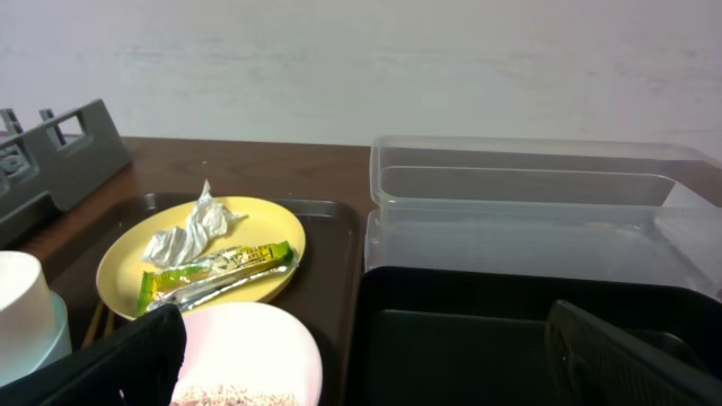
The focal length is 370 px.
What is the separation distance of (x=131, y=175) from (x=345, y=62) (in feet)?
1.168

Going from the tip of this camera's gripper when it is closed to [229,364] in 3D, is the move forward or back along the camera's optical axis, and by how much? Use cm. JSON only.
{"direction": "forward", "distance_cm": 15.6}

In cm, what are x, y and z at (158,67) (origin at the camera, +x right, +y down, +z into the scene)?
(-32.1, -21.7, 58.6)

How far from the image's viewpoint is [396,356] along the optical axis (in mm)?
274

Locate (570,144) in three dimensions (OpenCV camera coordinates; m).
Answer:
(0.221, -0.059, 0.377)

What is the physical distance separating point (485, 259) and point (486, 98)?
30.9 centimetres

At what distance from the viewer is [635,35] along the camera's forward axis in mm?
504

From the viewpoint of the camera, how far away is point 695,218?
339mm

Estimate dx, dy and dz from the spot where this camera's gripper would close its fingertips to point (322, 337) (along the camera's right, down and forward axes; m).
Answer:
(-0.028, 0.073, 0.194)

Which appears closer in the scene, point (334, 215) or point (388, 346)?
point (388, 346)

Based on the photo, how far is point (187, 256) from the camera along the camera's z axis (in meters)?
0.348

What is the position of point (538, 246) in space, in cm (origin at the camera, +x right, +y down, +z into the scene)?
(19.1, 4.8, 38.5)

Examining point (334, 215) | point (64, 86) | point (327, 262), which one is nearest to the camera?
point (327, 262)

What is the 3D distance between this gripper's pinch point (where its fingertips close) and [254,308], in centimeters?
17.6

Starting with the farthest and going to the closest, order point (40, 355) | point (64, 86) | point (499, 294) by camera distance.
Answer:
1. point (64, 86)
2. point (499, 294)
3. point (40, 355)

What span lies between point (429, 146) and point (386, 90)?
23.3cm

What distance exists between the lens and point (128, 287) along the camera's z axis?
0.328m

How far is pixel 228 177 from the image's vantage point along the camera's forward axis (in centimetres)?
52.4

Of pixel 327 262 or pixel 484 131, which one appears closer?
pixel 327 262

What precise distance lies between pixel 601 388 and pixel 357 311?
8.45 inches

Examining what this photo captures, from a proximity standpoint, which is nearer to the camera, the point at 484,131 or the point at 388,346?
the point at 388,346

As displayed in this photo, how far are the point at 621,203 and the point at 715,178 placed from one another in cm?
8.2

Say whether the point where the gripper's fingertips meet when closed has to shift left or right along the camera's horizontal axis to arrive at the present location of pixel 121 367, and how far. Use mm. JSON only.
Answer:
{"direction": "left", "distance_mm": 48}

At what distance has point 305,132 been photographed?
622 millimetres

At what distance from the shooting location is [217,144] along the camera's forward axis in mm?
625

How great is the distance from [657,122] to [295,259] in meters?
0.593

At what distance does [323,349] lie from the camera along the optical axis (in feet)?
0.917
